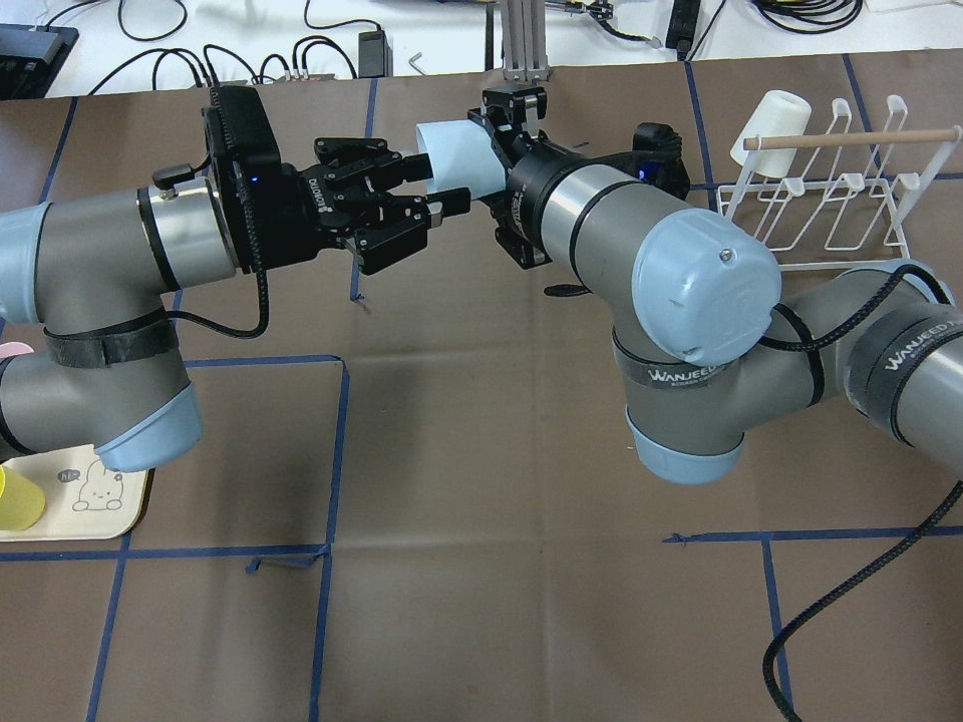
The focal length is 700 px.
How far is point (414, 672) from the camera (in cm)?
74.1
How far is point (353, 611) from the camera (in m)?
0.768
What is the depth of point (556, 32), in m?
1.218
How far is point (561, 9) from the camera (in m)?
1.224
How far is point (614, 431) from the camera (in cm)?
83.7
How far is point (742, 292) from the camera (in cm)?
36.7
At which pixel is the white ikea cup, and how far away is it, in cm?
(779, 113), 81.9 cm
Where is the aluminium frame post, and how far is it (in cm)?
(525, 58), 103.4 cm
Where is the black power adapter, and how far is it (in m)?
(374, 53), 1.209 m
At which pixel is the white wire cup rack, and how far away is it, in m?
(849, 201), 0.949 m
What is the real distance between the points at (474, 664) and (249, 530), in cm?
30.0
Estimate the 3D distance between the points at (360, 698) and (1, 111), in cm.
107.1
